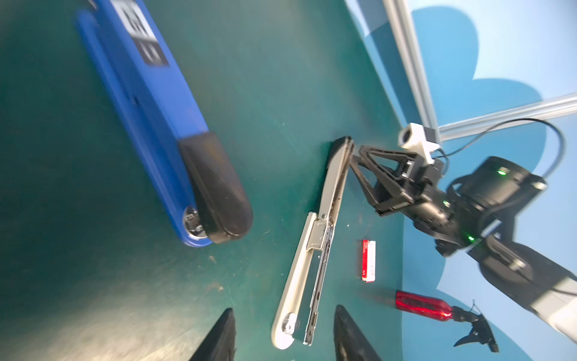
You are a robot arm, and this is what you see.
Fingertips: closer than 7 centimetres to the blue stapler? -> No.
